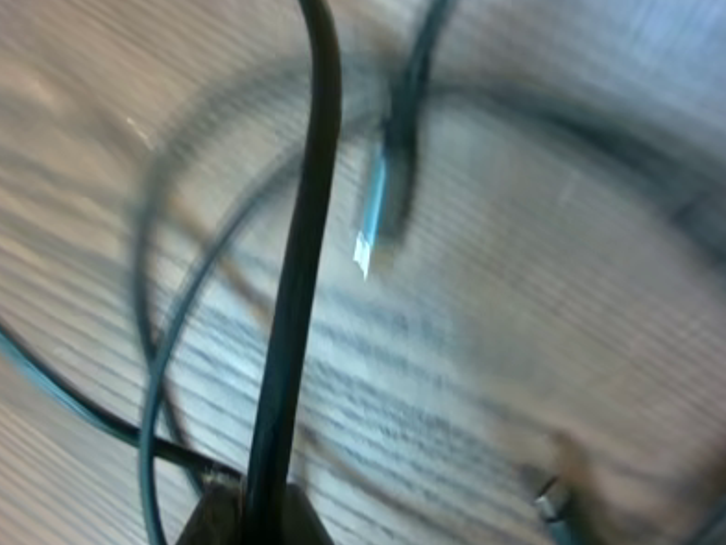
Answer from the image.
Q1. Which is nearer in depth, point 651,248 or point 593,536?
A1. point 651,248

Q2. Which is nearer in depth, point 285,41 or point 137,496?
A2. point 285,41

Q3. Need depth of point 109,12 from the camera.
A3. 16.2 cm

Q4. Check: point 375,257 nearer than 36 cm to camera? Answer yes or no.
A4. yes

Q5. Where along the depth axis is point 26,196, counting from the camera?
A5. 18.5 cm

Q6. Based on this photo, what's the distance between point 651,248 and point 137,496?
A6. 18.4 cm

